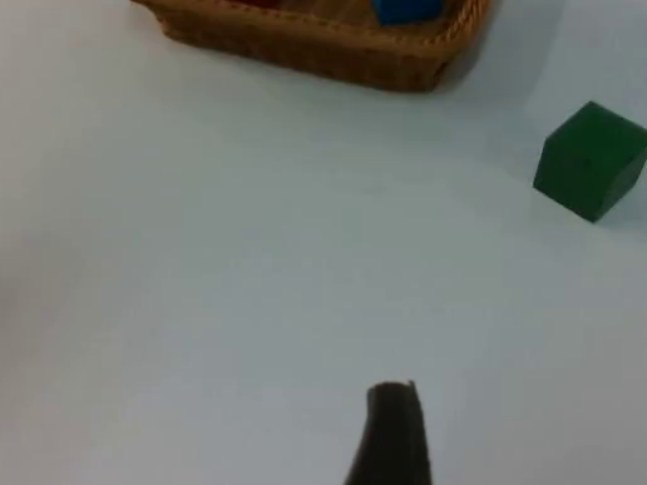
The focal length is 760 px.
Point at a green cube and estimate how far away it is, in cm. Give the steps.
Position in the image: (593, 158)
Edge pixels: (565, 207), (616, 113)
Size in pixels = √((616 − 565)² + (207 − 113)²) = 107 px
Real size ≈ 6.6 cm
Depth = focal length × real size / size in pixels = 760 × 6.6 / 107 = 46.9 cm
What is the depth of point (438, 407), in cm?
41.8
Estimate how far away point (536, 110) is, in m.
0.56
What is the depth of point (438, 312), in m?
0.46
